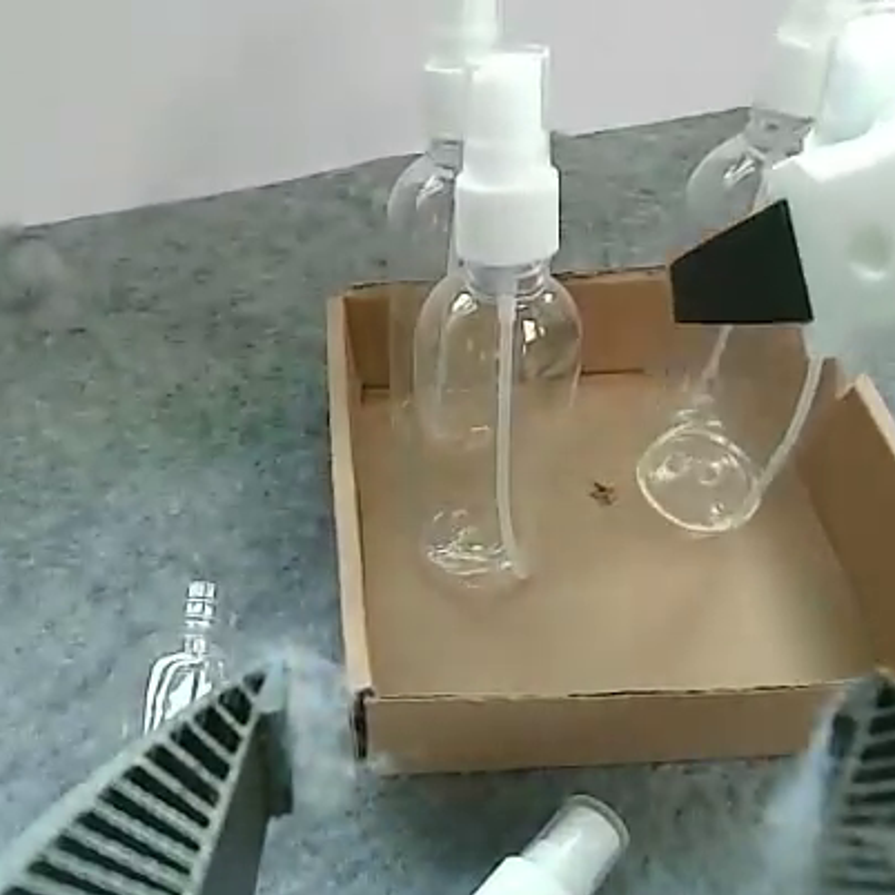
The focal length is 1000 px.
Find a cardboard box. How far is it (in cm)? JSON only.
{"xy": [660, 644], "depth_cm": 28.2}
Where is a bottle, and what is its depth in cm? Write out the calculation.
Location: (502, 332)
Opposite edges: (422, 315), (578, 320)
Size in the image = √((578 − 422)² + (320 − 315)²) = 156 px
Actual size ≈ 3.7 cm
Distance from the camera = focal length × actual size ÷ size in the image = 1000 × 3.7 ÷ 156 = 23.7 cm
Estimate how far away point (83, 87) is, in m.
0.40
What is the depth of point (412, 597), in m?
0.29
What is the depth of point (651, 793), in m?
0.26
